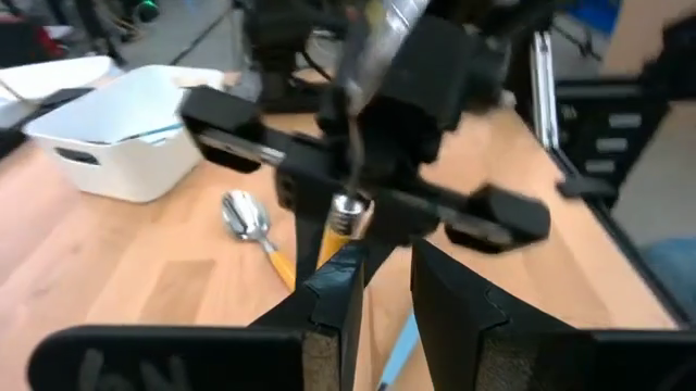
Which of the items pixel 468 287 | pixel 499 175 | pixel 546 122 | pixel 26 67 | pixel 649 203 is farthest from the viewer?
pixel 649 203

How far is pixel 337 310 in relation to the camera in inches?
2.52

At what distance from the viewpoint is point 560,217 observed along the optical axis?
0.352 meters

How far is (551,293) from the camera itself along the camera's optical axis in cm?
28.5

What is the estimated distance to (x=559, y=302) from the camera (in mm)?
279

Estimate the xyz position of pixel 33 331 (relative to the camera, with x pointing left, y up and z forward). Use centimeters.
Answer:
(25.2, -10.6, 27.7)

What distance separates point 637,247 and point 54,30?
158.21 inches

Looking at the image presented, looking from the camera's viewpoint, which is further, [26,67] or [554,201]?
[26,67]

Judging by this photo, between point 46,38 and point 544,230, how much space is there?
148.64 inches

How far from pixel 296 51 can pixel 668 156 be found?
2120mm

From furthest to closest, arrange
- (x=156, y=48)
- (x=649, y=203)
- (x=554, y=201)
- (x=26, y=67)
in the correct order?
(x=156, y=48) > (x=649, y=203) > (x=26, y=67) > (x=554, y=201)

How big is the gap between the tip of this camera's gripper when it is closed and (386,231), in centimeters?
4.9

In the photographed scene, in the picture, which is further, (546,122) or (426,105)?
(546,122)

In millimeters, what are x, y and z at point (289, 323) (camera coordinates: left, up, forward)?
(10, -21, 60)

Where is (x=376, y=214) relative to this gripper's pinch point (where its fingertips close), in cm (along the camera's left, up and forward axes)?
(-0.1, 1.2, 4.5)

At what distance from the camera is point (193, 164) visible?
434mm

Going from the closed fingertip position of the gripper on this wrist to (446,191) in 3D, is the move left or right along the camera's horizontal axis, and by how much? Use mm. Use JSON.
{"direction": "right", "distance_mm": 36}

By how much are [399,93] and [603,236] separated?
0.314 metres

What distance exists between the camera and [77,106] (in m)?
0.409

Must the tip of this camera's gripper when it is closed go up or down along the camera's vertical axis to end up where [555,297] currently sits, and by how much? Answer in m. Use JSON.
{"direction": "down", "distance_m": 0.061}

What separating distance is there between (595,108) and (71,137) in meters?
0.700

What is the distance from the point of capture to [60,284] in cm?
31.2

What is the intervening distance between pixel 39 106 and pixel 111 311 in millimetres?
452

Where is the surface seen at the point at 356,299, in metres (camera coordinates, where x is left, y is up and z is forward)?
(-0.001, -0.023, 0.080)

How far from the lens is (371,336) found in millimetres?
264

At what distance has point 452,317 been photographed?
7.1 cm

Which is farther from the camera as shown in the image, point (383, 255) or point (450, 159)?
point (450, 159)
